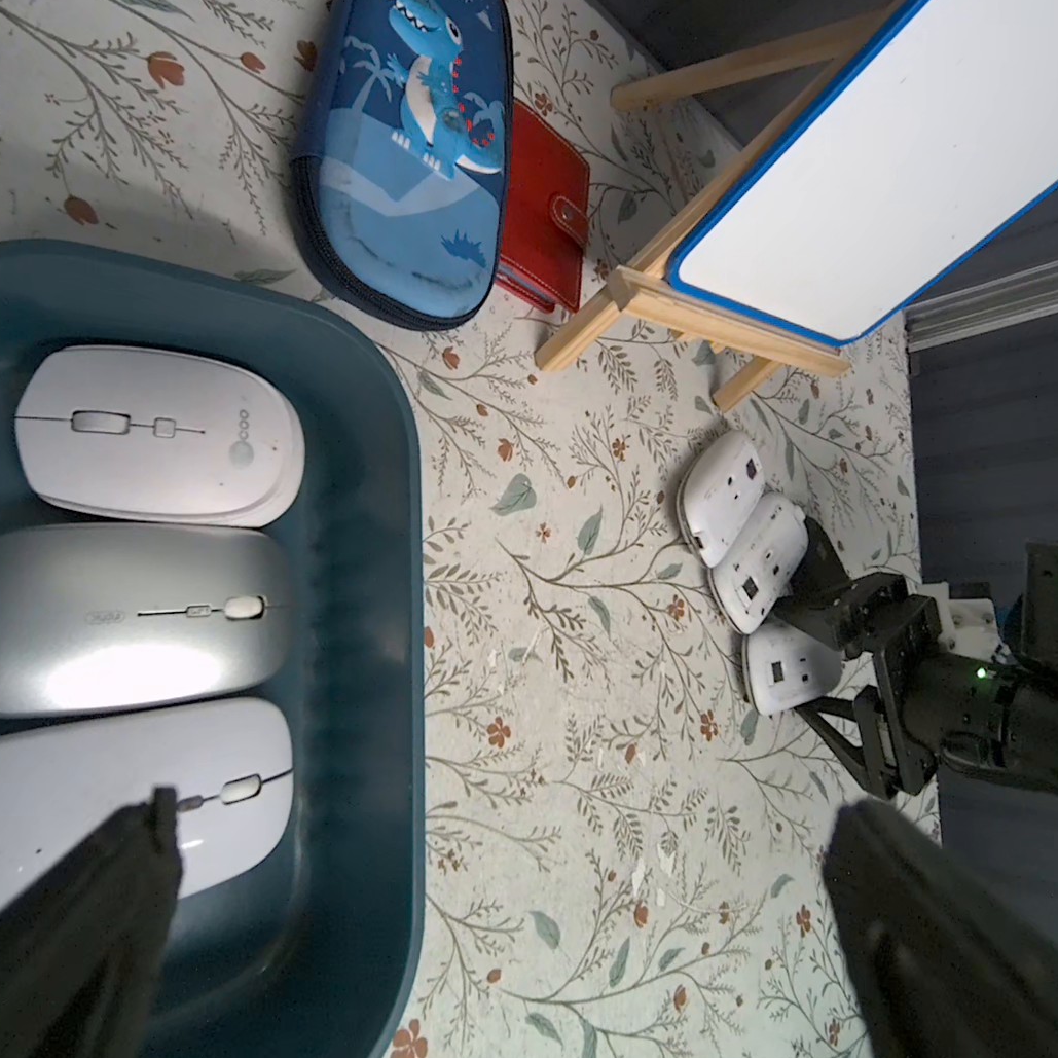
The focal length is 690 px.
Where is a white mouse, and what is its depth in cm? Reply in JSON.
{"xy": [155, 435], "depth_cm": 23.6}
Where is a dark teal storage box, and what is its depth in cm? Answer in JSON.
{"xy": [292, 953], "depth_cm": 26.5}
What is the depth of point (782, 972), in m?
0.458
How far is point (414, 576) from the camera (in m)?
0.258
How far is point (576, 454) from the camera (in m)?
0.415
